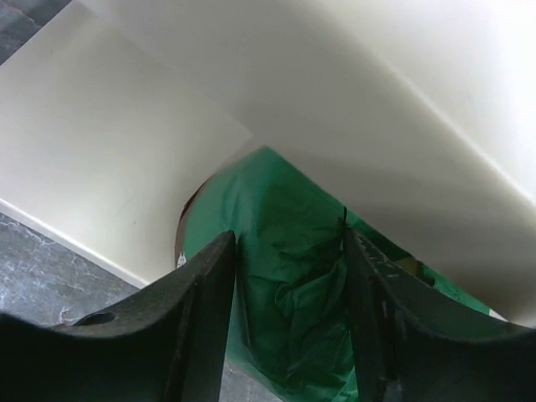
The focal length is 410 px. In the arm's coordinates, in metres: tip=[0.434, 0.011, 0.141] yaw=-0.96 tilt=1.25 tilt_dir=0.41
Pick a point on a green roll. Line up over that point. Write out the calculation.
Green roll: pixel (290, 310)
Going straight down, the gripper lands at: (289, 242)
Gap right in the picture: about -0.006 m
Gap up in the picture: about -0.024 m
Picture right, in the arm's axes = (cos(yaw), sin(yaw)) = (cos(-0.96), sin(-0.96)) = (0.574, -0.819)
Picture up, in the arm's axes = (-sin(yaw), cos(yaw)) = (0.819, 0.574)
Move = gap right * picture right + gap up * picture up = -0.006 * (0.574, -0.819) + (-0.024) * (0.819, 0.574) = (-0.023, -0.009) m
Goal = tip + move = (0.434, 0.011) + (-0.023, -0.009) = (0.411, 0.002) m
Length of the move = sqrt((-0.023)^2 + (-0.009)^2) = 0.025 m
Already lined up (within 0.02 m)? 0.025 >= 0.02, so no
